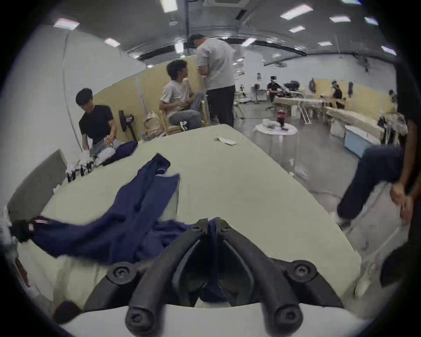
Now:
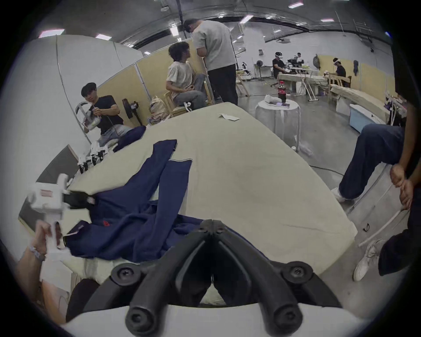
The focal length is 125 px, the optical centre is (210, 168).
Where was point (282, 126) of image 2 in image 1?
[279, 151]
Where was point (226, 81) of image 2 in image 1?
[226, 101]
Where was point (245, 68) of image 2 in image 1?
[242, 91]
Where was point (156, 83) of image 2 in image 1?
[154, 98]
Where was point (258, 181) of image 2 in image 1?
[259, 218]
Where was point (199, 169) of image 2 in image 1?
[191, 199]
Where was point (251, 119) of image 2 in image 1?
[249, 143]
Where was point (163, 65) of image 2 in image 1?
[163, 81]
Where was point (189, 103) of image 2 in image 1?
[185, 122]
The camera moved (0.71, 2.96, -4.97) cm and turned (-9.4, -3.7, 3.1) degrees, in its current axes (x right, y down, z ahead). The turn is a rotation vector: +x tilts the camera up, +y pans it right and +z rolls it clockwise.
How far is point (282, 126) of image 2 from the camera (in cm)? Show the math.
Match in image 1: (279, 151)
Lens distortion: too large to triangulate
Depth ≈ 73.9 cm
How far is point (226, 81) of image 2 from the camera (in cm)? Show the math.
Match in image 1: (226, 101)
Lens distortion: too large to triangulate
Depth ≈ 122.4 cm
